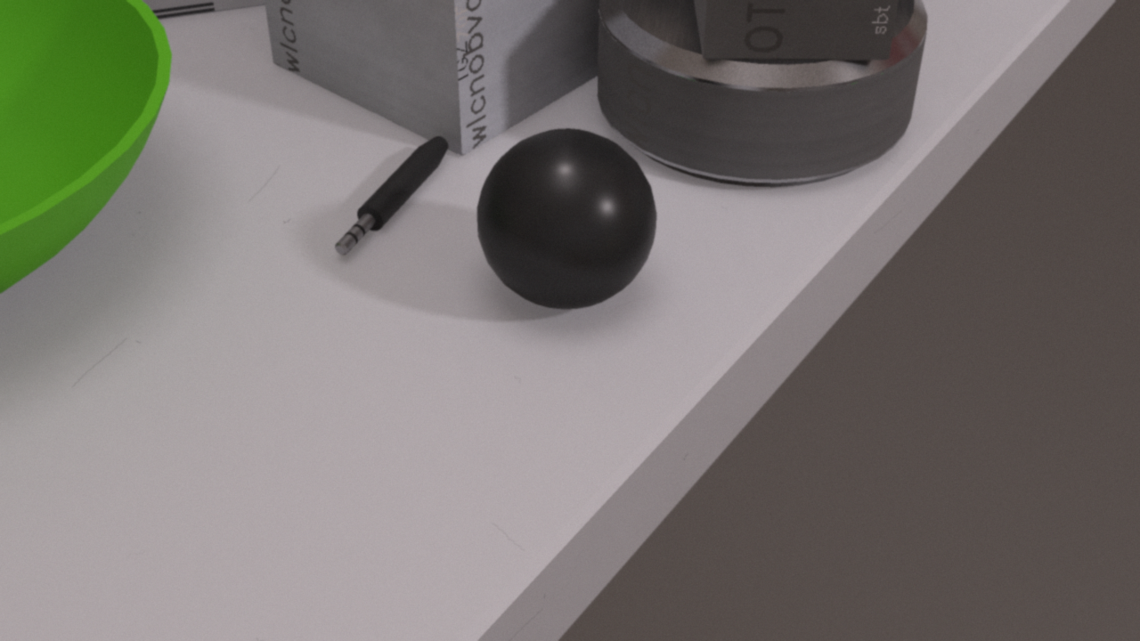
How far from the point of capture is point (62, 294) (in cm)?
32.5

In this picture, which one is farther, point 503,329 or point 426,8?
point 426,8

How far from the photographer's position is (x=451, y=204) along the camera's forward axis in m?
0.354

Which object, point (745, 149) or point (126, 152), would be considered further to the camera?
point (745, 149)

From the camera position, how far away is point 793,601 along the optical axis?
4.551 ft

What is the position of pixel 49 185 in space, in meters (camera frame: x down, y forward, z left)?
(-0.033, 0.350, 0.128)

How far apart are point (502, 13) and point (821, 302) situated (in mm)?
108

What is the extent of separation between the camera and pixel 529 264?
300 mm

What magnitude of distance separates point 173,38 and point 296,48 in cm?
4.8

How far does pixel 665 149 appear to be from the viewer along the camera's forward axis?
0.359 meters

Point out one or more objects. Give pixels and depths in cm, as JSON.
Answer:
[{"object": "ball", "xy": [566, 218], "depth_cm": 29.5}]

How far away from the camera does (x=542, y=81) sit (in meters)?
0.383

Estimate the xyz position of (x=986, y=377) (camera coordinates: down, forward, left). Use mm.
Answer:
(66, 1643, -482)

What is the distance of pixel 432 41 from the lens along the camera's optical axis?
0.355m

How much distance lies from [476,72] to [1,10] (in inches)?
5.01

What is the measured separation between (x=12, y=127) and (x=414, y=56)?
0.105 meters

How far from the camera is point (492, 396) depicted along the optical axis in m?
0.299

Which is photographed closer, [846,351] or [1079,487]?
[1079,487]
